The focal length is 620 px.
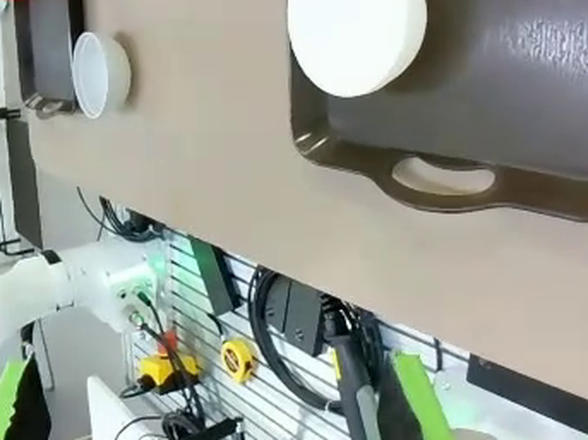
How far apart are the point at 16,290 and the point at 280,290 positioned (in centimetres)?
44.5

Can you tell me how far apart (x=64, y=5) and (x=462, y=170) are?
730 mm

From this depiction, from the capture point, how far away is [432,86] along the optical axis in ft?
1.409

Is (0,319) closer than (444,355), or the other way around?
(444,355)

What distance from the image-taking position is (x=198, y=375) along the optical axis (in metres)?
1.079

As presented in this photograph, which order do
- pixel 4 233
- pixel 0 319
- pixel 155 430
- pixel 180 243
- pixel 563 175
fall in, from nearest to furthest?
pixel 563 175 < pixel 0 319 < pixel 180 243 < pixel 155 430 < pixel 4 233

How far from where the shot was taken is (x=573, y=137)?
357mm

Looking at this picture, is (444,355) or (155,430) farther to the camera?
(155,430)

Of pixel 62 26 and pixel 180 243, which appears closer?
pixel 62 26

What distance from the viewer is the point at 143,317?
1085mm

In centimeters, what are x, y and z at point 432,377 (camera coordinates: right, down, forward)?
(15.9, 17.6, 67.5)

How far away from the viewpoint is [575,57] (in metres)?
0.343

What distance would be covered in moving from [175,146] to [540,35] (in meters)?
0.470

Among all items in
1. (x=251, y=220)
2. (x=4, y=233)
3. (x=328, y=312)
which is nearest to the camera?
(x=251, y=220)

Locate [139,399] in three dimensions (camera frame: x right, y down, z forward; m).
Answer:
(-0.320, 0.387, 1.257)

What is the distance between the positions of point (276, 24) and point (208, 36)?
11.3cm

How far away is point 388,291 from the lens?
506mm

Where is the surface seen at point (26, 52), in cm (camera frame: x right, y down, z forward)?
(-49.2, -31.5, 105.1)

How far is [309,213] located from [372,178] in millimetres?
117

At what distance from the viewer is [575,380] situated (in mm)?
385

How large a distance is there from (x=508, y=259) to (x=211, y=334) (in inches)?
27.15

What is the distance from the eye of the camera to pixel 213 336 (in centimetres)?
101.6

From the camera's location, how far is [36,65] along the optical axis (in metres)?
1.025
